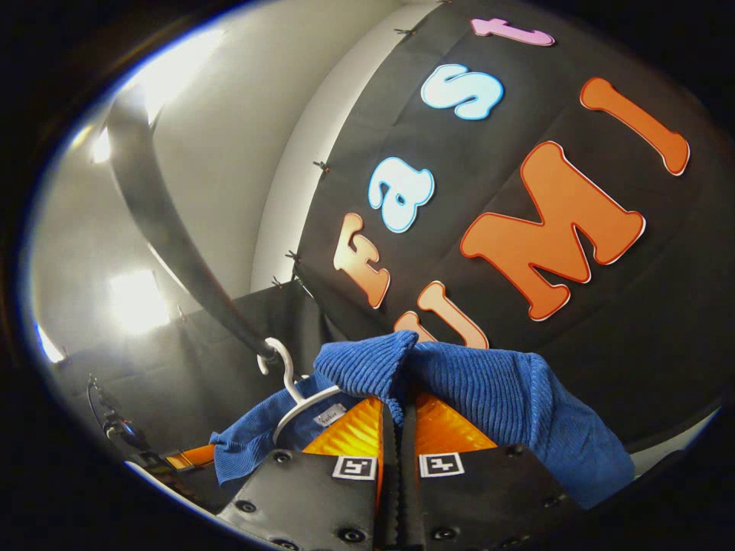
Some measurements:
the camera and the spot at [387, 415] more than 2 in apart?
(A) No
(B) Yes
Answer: B
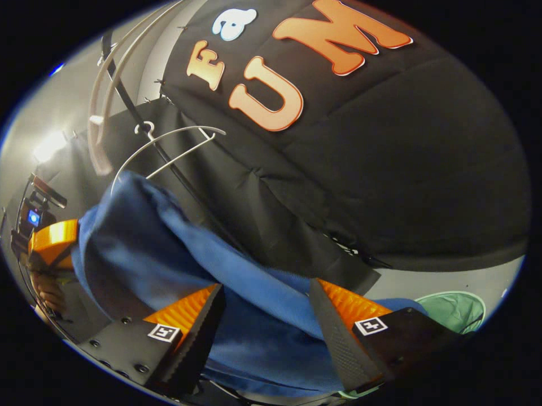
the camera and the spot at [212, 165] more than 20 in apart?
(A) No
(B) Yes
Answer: B
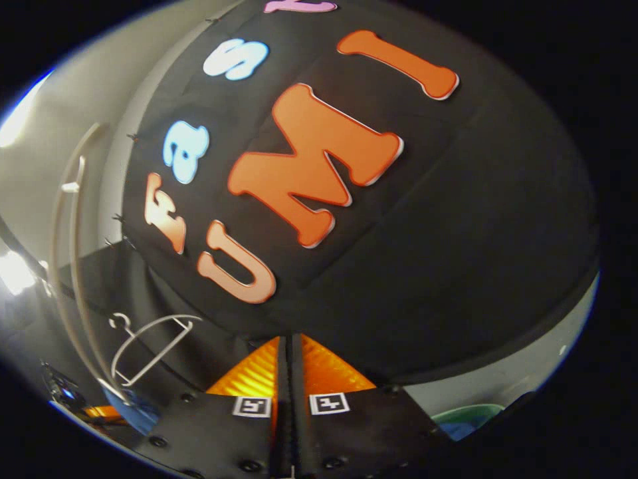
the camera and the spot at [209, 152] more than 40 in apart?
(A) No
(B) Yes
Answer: A
